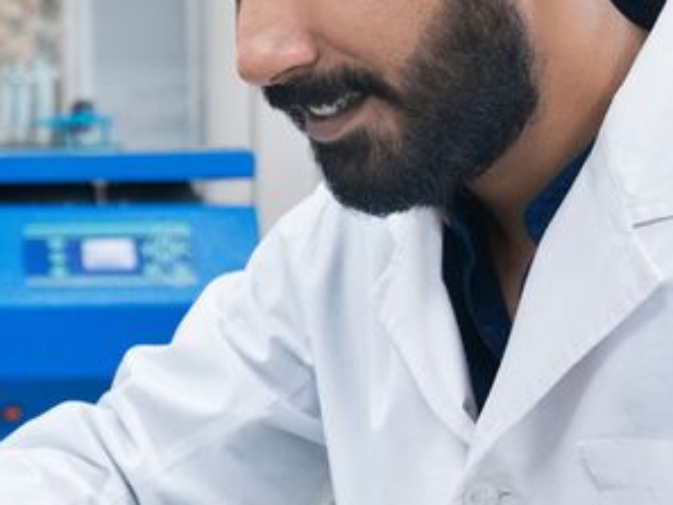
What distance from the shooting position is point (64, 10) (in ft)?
11.0

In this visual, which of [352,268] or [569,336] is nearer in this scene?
[569,336]

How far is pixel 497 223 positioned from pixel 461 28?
8.1 inches

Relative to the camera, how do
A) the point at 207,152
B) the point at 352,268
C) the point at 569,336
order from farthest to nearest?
the point at 207,152
the point at 352,268
the point at 569,336

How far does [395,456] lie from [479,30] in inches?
10.7

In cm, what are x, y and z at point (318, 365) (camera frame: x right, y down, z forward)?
(-1, 7, 119)

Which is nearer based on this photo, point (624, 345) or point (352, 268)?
point (624, 345)

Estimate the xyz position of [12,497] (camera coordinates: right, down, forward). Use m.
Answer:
(-0.20, 0.16, 1.12)

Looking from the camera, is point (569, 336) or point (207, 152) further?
point (207, 152)

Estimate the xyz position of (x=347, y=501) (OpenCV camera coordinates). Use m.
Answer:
(0.01, 0.16, 1.15)

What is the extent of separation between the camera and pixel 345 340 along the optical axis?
1184mm

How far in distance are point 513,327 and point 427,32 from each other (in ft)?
0.58

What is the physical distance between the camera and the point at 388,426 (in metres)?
1.11

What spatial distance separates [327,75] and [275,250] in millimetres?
316

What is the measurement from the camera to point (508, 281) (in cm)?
115

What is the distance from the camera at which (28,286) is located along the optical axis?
2347 millimetres

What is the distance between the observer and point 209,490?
1216 mm

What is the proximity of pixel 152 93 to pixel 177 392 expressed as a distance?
87.1 inches

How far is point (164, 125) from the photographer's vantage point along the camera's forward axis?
340 cm

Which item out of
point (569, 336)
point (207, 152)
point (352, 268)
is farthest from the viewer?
point (207, 152)

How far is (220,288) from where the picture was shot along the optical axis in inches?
50.8

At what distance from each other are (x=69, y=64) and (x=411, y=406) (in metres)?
2.36

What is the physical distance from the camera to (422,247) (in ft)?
3.71
